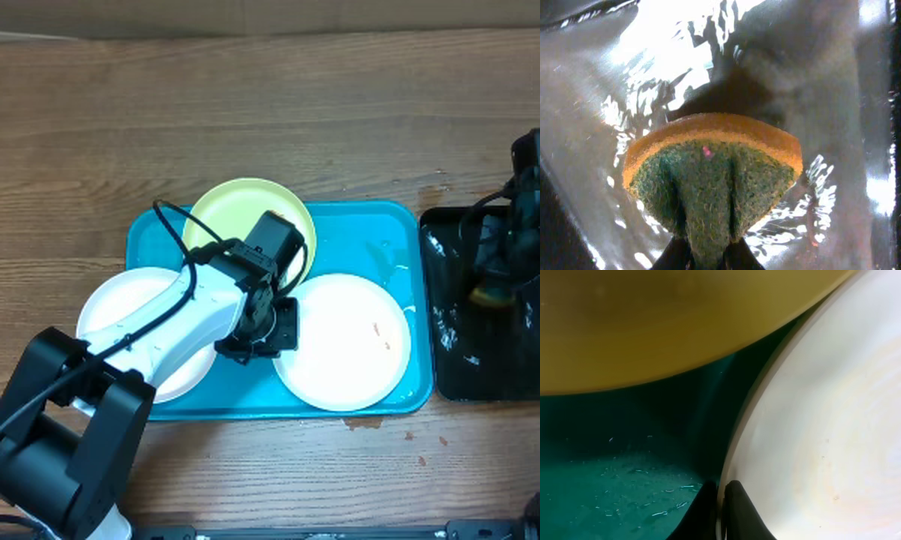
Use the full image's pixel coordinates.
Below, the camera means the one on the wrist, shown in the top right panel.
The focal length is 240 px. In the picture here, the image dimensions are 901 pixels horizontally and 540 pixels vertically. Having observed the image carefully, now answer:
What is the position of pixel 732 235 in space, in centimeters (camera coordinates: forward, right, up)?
(7.2, 0.4, -3.0)

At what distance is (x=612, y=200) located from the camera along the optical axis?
0.127m

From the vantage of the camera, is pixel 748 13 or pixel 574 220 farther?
pixel 574 220

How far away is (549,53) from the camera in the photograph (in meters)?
0.099

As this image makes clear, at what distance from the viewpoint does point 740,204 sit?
0.235 feet

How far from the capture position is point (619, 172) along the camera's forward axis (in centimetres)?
12.1

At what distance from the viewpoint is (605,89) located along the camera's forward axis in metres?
0.105

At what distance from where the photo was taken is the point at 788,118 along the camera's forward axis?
108 mm

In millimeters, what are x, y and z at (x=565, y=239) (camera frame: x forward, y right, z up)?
(129, -85, -58)

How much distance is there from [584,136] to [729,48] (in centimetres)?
7.9

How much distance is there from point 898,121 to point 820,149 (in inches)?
1.27

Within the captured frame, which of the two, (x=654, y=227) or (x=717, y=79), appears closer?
(x=717, y=79)

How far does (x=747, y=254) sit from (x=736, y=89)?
0.064 meters

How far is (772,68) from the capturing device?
100 millimetres

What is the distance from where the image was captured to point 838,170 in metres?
0.117

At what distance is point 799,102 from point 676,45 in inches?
2.21

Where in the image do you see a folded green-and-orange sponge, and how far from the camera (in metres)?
(709,172), 0.069 metres

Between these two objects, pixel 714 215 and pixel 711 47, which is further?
pixel 711 47
